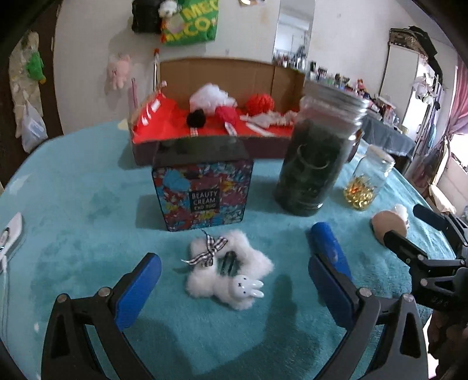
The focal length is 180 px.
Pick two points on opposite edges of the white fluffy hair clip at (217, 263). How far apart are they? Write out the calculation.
Actual span ≈ 5.2 cm
Opposite edges: (191, 256), (263, 277)
Span in the image = √((263 - 191)² + (277 - 256)²) = 75 px
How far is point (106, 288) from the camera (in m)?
0.06
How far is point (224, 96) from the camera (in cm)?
32.4
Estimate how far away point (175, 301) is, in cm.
10.4
